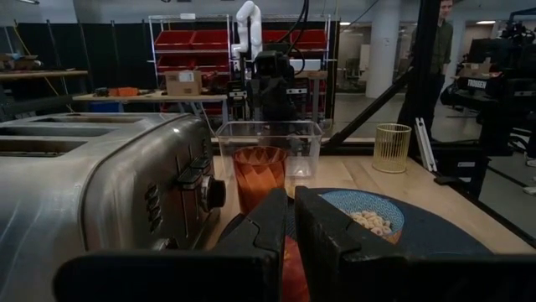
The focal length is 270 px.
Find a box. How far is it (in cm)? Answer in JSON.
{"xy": [182, 80], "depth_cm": 281.2}
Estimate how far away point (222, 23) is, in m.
4.671
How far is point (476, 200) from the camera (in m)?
0.517
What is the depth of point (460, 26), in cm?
497.2
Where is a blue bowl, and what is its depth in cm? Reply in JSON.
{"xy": [350, 200], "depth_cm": 40.7}
